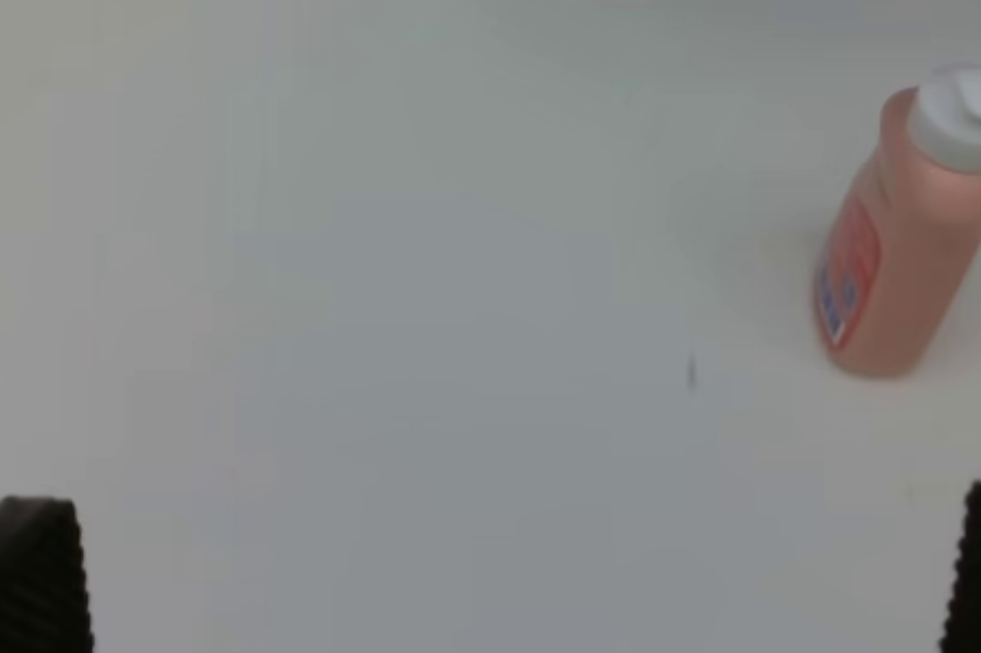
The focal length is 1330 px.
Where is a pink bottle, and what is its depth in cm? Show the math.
Location: (924, 198)
Endpoints: (849, 190), (976, 244)
Size in the image = √((976 − 849)² + (244 − 190)²) = 138 px
Real size ≈ 3.9 cm
Depth = focal length × real size / size in the image = 1330 × 3.9 / 138 = 37.6 cm
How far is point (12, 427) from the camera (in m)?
0.396
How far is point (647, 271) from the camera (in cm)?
43.6
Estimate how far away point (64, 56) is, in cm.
48.8
